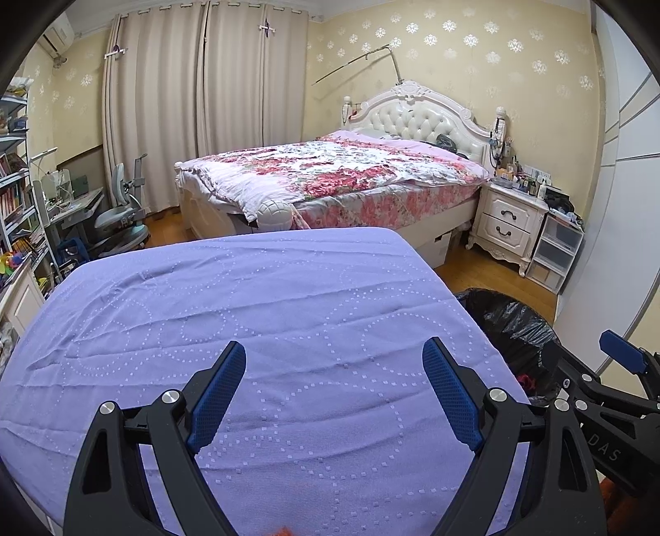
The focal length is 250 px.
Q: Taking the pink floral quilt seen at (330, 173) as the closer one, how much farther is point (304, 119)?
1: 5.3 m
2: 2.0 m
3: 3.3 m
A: 2: 2.0 m
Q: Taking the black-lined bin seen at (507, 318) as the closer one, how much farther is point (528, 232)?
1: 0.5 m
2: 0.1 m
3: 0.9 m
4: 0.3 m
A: 3: 0.9 m
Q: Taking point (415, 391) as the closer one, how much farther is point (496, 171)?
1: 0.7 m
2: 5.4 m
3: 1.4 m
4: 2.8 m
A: 3: 1.4 m
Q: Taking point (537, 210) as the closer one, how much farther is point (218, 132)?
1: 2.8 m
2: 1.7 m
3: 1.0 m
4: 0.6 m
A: 3: 1.0 m
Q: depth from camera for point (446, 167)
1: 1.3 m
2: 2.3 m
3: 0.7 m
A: 1: 1.3 m
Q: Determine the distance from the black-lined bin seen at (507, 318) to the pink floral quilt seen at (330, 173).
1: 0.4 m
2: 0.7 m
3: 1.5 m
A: 2: 0.7 m
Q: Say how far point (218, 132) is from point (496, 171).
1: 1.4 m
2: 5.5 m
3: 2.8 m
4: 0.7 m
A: 3: 2.8 m
